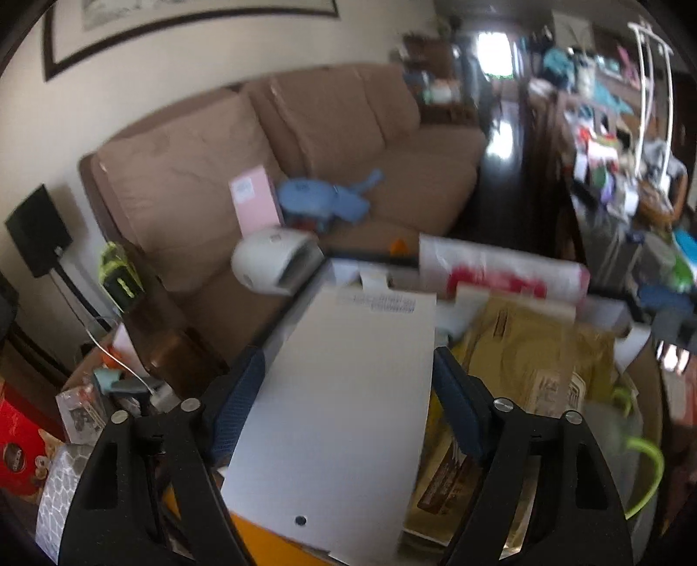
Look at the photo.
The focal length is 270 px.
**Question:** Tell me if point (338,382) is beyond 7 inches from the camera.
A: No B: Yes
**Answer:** A

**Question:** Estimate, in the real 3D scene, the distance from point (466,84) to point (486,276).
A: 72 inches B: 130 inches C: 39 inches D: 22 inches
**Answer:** B

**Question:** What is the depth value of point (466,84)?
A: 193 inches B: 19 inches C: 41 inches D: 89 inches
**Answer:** D

